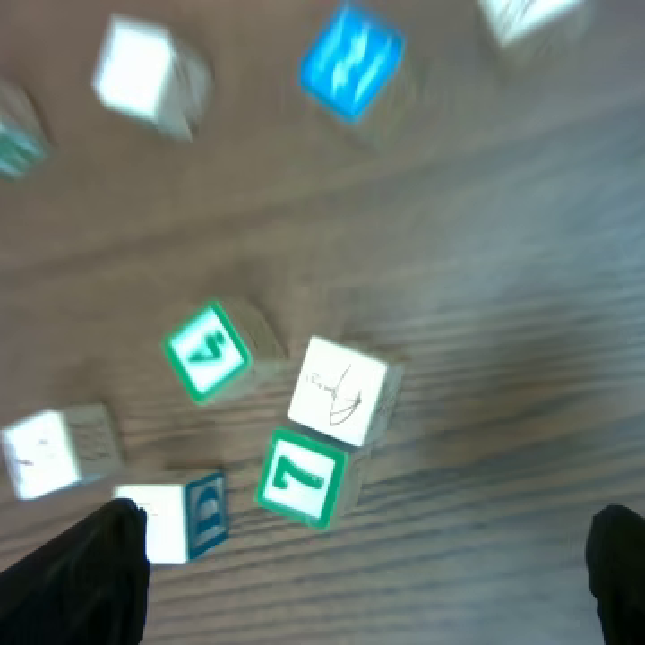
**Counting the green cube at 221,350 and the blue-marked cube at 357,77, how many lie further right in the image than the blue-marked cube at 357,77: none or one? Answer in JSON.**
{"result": "none"}

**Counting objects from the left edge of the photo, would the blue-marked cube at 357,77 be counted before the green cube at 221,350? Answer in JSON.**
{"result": "no"}

